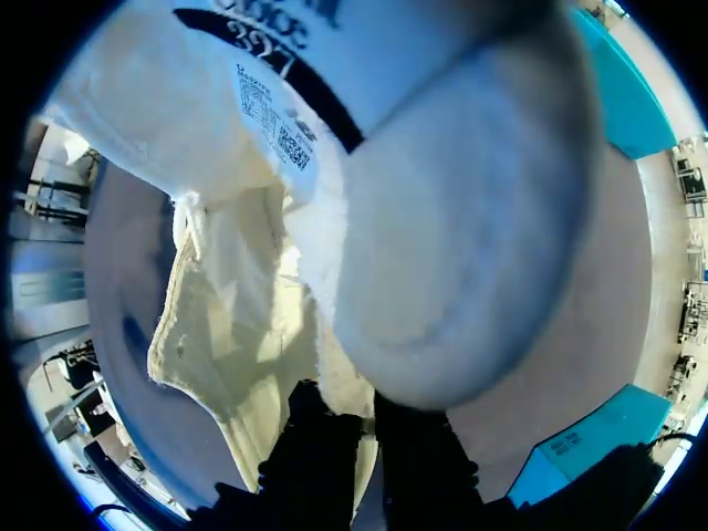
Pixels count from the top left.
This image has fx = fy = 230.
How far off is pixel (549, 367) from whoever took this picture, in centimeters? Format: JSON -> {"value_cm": 16.6}
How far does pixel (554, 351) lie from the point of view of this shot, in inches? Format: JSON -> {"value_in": 6.5}
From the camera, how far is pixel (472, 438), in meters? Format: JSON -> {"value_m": 0.165}
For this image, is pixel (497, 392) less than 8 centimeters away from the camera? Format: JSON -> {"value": false}
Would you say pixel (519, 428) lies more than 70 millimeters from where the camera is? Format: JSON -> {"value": true}
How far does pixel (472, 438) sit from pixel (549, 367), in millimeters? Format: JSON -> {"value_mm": 102}
